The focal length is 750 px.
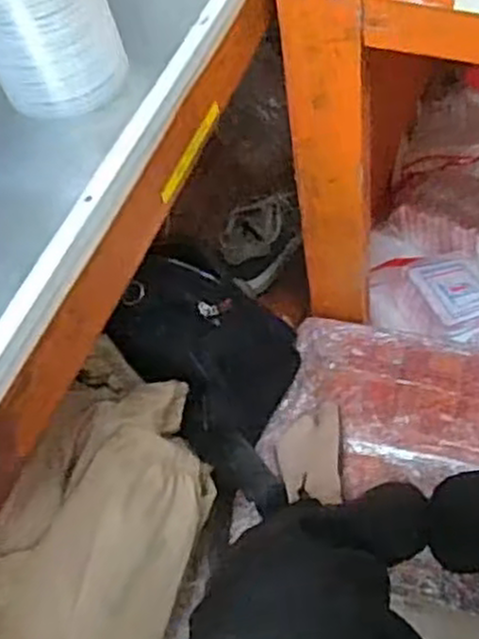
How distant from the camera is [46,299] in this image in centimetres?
46.6

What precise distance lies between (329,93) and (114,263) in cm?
31.6

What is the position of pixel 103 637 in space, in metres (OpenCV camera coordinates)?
(-0.111, 0.267, 0.656)

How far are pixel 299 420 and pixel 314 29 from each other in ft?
1.472

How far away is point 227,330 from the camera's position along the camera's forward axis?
86.3 centimetres

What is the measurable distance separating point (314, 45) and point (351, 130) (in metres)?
0.104

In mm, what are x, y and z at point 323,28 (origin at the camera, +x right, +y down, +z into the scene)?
(77, -259, 663)

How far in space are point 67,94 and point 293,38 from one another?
0.764 feet

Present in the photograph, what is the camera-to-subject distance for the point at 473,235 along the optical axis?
1183mm

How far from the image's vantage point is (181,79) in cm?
56.1

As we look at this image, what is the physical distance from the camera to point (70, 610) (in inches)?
25.22

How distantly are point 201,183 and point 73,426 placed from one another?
1.886 feet

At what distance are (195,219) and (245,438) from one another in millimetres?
485

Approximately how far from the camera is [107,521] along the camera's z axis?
672 millimetres

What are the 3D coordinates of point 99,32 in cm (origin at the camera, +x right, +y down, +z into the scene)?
(-9.4, -19.8, 53.1)

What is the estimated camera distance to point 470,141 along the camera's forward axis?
57.38 inches

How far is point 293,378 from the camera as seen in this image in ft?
3.112

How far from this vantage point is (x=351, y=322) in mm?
983
